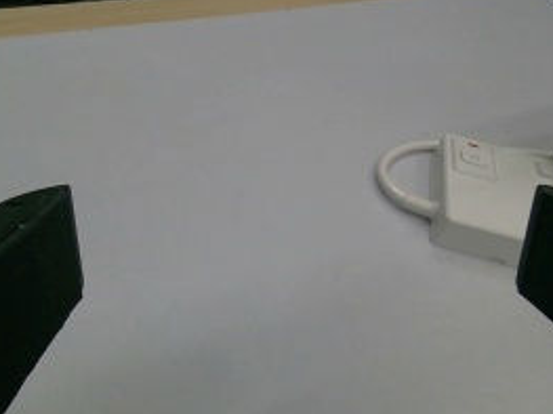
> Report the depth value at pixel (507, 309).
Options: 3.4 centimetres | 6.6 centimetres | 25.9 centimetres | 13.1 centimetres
25.9 centimetres
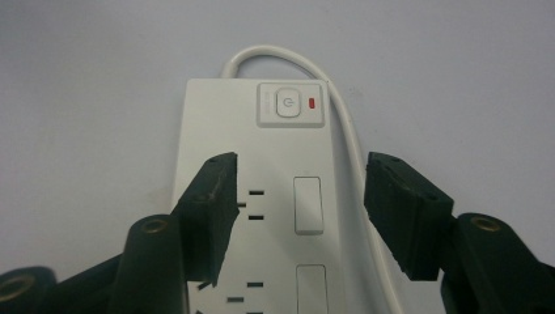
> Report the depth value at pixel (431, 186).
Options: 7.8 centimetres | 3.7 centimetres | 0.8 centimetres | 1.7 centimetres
7.8 centimetres
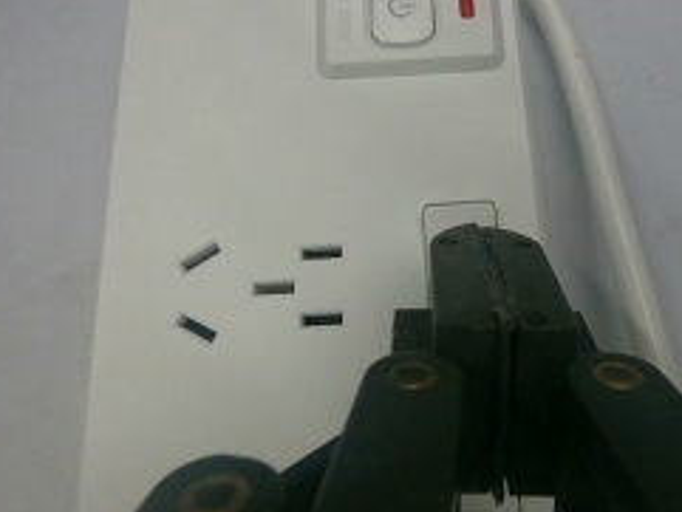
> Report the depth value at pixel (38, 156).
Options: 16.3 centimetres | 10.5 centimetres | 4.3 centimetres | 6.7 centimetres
16.3 centimetres
